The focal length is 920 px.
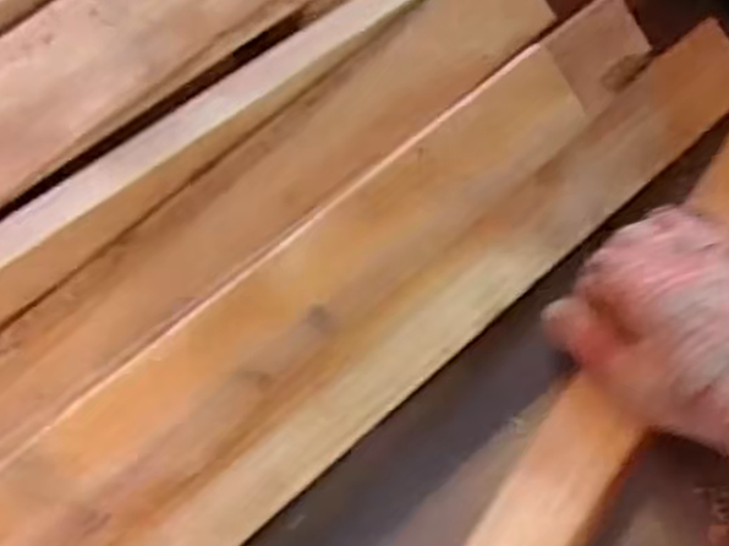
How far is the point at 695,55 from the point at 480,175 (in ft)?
0.564

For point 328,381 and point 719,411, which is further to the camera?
point 328,381

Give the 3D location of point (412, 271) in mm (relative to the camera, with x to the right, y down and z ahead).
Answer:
(25, 0, 455)

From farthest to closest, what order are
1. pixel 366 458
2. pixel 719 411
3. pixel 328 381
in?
pixel 366 458
pixel 328 381
pixel 719 411

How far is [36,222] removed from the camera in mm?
434

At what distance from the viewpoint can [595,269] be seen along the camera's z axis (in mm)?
450

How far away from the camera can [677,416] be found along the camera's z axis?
0.418 m

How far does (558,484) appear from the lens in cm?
43.7

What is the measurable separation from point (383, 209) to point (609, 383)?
0.458ft

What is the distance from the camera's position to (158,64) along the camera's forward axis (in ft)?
1.452

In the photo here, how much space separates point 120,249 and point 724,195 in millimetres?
319

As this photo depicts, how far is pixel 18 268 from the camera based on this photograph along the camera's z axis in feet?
1.432

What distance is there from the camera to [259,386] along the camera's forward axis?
0.429 m

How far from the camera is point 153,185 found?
0.454m

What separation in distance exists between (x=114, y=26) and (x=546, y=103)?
0.204 m

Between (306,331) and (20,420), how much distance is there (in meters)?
0.143

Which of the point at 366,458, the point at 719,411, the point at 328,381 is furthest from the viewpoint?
the point at 366,458

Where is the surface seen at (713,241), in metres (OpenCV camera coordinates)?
(0.175, -0.016, 0.445)

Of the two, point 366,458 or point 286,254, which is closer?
point 286,254

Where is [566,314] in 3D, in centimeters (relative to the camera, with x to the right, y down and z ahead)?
(10.3, 2.1, 45.7)

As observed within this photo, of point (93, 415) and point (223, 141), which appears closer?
point (93, 415)

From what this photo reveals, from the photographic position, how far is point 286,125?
1.543 ft

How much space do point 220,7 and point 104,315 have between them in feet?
0.509
